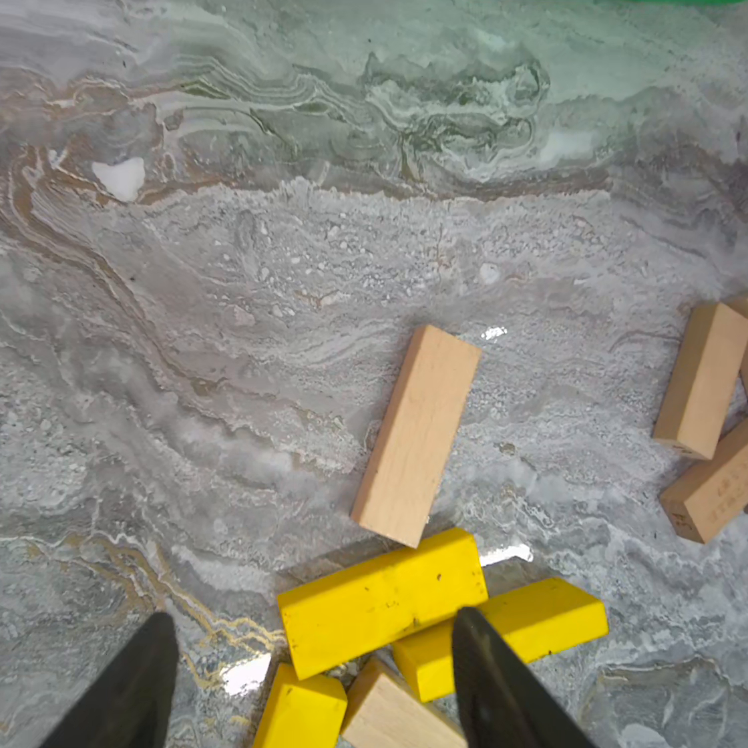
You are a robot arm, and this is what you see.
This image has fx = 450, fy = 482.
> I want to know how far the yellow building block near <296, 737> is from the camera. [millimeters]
The depth is 182 mm.
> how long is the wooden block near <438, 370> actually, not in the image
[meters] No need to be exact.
I'd say 0.09 m.
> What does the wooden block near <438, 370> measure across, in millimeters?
Probably around 33 mm.
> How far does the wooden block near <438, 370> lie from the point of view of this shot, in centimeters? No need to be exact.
20 cm from the camera.
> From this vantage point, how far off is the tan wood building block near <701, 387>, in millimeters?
Roughly 232 mm.
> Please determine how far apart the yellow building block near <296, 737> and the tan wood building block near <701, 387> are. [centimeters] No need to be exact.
Looks like 25 cm.
